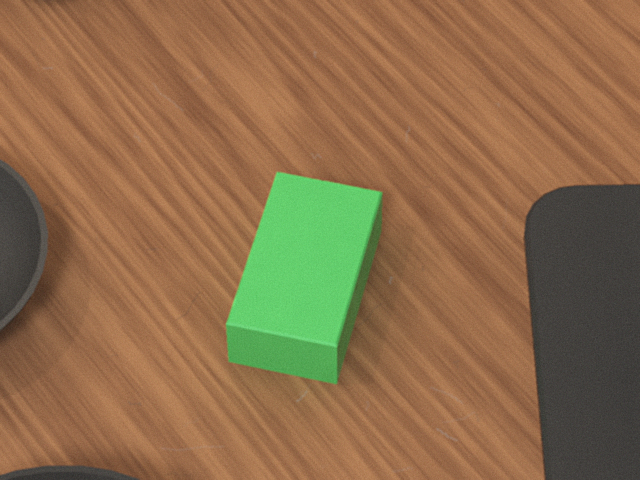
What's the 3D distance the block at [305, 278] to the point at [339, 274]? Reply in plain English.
distance from the block at [305, 278] to the point at [339, 274] is roughly 1.5 cm

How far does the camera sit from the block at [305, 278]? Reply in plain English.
In this image, the depth of the block at [305, 278] is roughly 94.3 cm.

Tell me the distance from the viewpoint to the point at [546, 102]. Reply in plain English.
In camera coordinates, the point at [546, 102] has a depth of 104.2 cm.

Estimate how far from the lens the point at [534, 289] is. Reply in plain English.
From where the picture was taken, the point at [534, 289] is about 96.4 cm away.

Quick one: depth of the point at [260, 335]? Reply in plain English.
The z-distance from the camera to the point at [260, 335] is 93.0 cm.

